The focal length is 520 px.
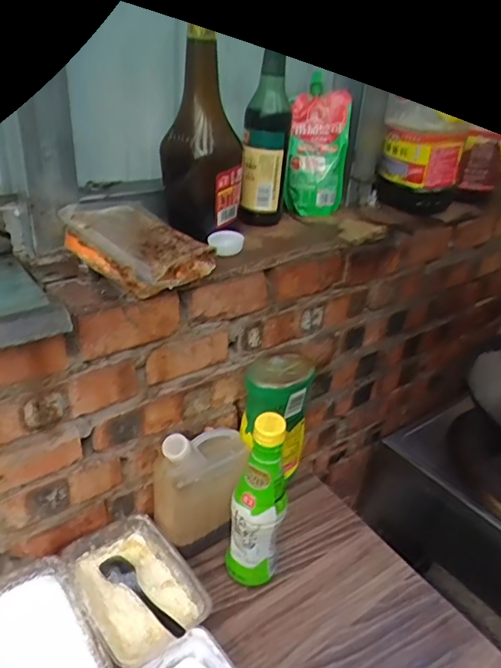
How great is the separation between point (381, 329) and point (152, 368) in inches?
17.11

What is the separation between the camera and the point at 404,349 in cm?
98.0

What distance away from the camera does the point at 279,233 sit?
2.356 feet

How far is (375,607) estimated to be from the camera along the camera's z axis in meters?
0.634

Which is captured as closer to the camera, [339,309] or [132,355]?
[132,355]

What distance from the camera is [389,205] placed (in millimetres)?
851

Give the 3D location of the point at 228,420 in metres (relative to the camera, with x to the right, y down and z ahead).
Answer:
(-0.030, 0.118, 0.705)

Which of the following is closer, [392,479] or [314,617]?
[314,617]

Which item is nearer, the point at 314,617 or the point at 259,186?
the point at 314,617

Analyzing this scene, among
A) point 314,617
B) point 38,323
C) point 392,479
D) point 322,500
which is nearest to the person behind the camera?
point 38,323

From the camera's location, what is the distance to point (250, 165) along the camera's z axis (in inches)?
26.87

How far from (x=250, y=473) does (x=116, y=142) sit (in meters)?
0.440

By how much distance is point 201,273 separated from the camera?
1.811ft

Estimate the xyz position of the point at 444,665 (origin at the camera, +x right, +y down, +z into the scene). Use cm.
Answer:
(22.3, 38.0, 59.3)

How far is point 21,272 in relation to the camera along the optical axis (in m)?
0.567

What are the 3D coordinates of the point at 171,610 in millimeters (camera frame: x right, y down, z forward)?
(-89, 314, 586)

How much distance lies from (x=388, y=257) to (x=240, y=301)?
26.0 cm

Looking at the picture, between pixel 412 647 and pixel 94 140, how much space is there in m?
0.715

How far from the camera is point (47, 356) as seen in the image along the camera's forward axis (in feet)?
1.628

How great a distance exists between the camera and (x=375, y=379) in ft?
2.971

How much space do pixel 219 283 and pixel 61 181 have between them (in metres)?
0.200

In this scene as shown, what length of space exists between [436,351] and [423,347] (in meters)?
0.053

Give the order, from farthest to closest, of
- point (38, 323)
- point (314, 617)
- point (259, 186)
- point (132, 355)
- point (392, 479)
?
point (392, 479) → point (259, 186) → point (314, 617) → point (132, 355) → point (38, 323)
